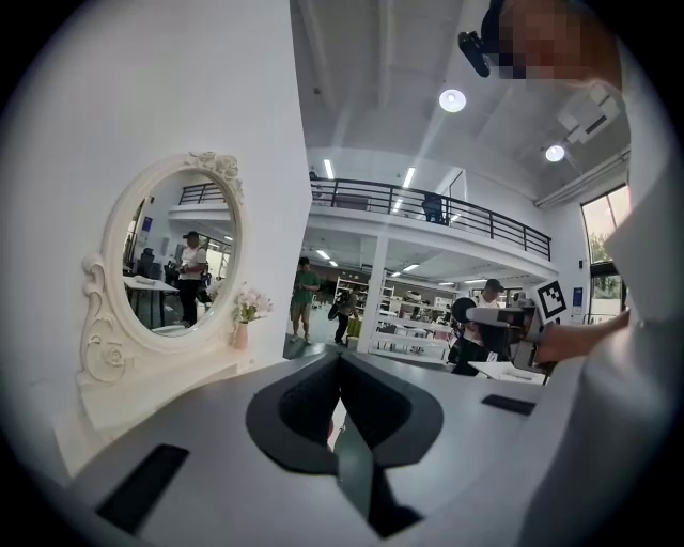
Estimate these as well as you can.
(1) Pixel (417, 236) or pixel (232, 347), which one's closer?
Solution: pixel (232, 347)
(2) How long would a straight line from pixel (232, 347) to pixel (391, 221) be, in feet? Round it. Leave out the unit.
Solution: 10
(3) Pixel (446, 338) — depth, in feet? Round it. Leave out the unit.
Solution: 11
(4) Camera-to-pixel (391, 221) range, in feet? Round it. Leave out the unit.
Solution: 10
